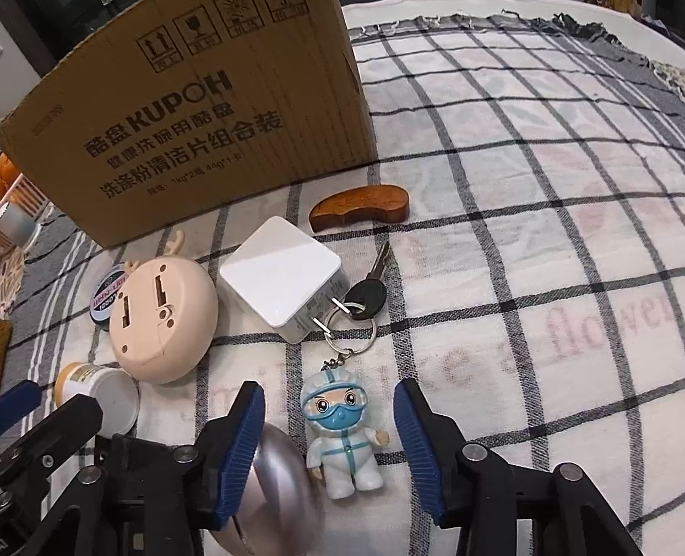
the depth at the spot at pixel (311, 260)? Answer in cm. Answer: about 15.5 centimetres
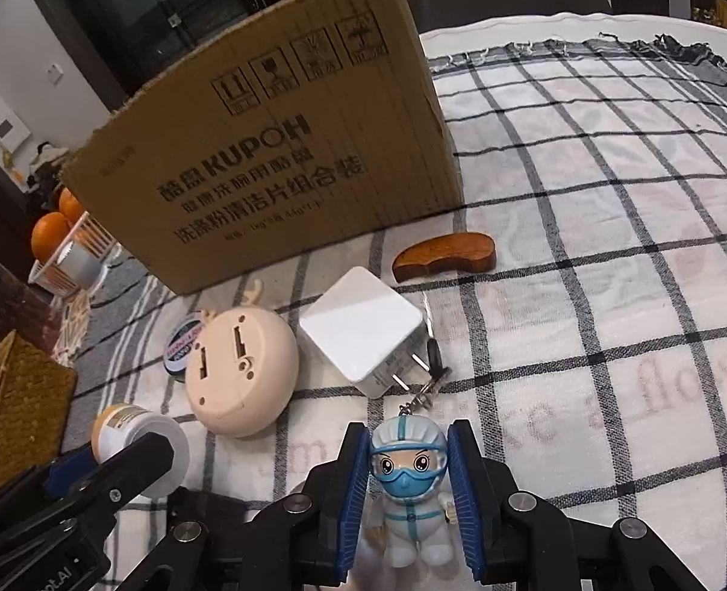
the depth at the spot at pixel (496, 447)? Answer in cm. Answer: about 13.5 centimetres
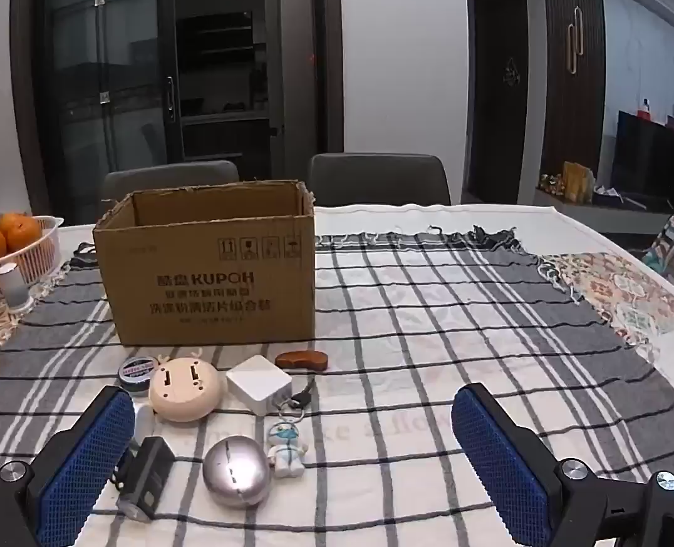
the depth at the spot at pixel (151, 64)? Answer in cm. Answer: about 140.8 centimetres
